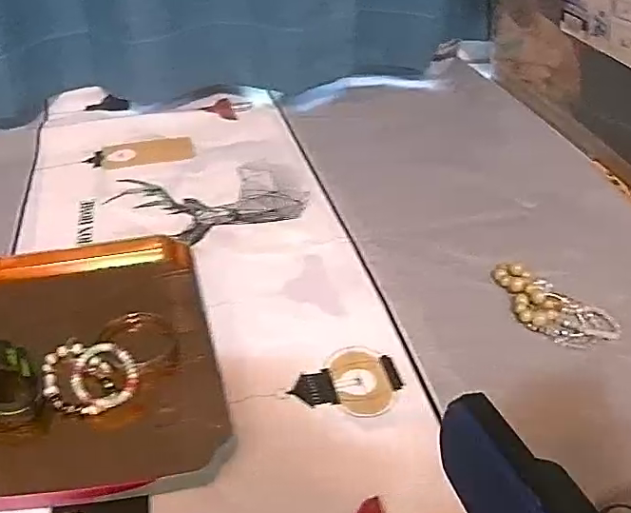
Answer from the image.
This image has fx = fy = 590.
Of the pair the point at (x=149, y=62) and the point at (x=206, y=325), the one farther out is the point at (x=149, y=62).
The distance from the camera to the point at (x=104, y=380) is 15.7 in.
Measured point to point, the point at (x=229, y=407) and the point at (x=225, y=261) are 6.4 in apart.
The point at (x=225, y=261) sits 20.5 in from the camera.
